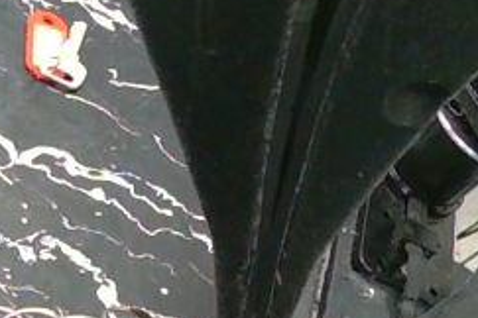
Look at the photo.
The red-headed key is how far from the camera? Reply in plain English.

16.4 in, roughly.

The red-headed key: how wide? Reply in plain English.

roughly 1.2 in

